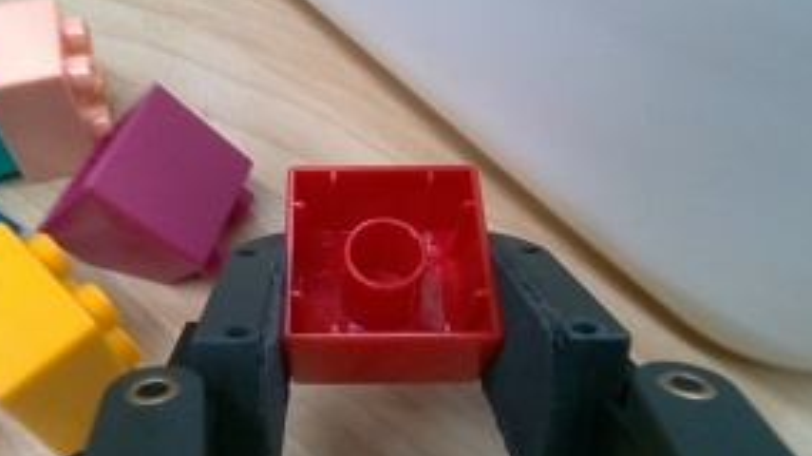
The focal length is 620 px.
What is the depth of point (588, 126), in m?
0.118
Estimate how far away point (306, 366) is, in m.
0.089
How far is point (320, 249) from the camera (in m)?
0.107
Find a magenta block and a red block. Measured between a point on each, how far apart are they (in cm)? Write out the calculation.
Magenta block: pixel (146, 206), depth ≈ 12.4 cm
Red block: pixel (388, 312), depth ≈ 9.2 cm
Difference across the image ≈ 4.9 cm
Depth difference = 12.4 - 9.2 = 3.2 cm
Straight-line distance = sqrt(difference across the image^2 + depth difference^2) = sqrt(4.9^2 + 3.2^2) = 5.9 cm
